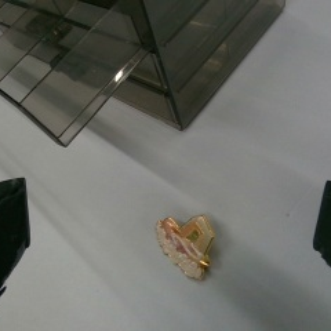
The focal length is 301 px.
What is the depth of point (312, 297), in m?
0.138
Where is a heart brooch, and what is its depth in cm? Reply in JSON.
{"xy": [185, 244], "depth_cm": 16.2}
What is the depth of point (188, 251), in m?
0.161
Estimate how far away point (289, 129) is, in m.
0.183
